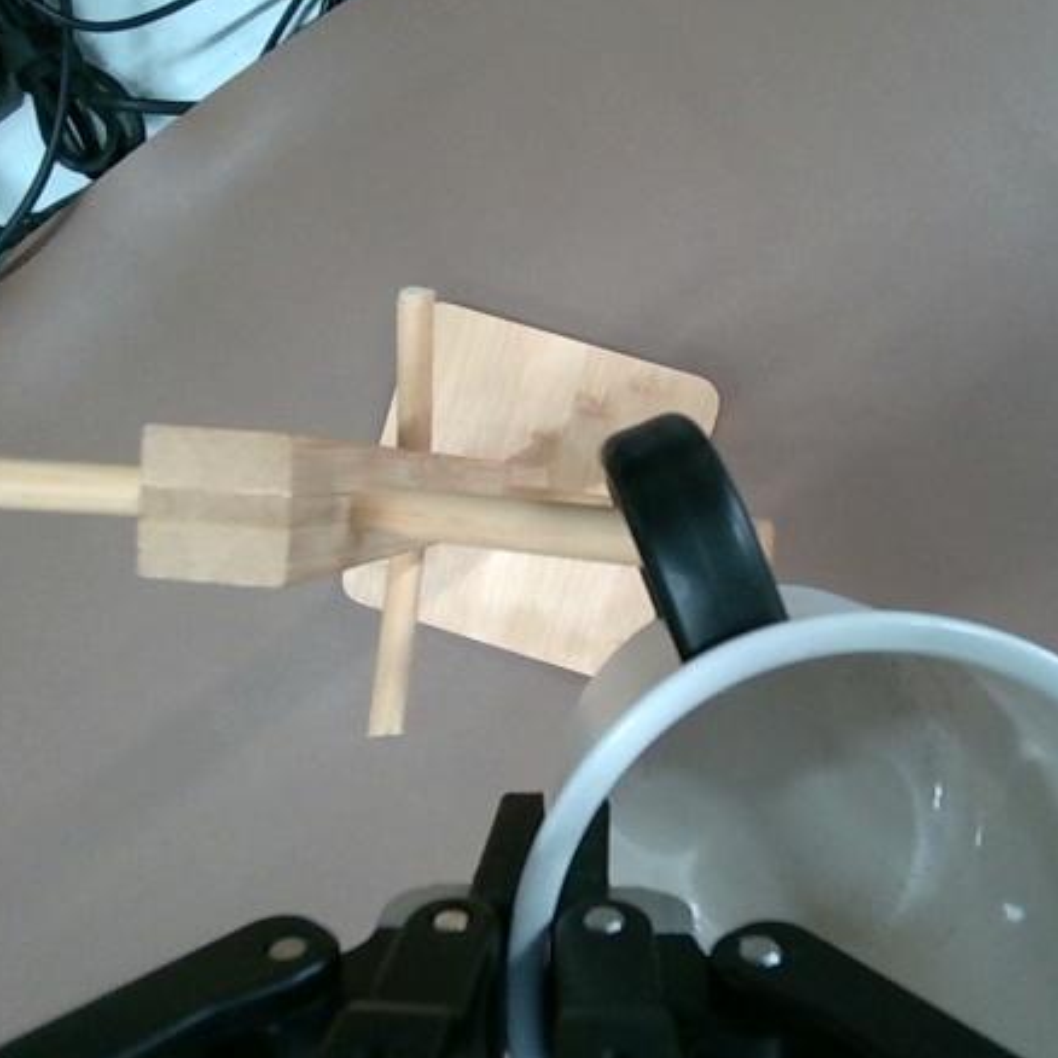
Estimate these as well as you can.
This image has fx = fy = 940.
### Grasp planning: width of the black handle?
1.6 centimeters

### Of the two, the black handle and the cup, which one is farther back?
the cup

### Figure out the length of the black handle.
3.4 centimeters

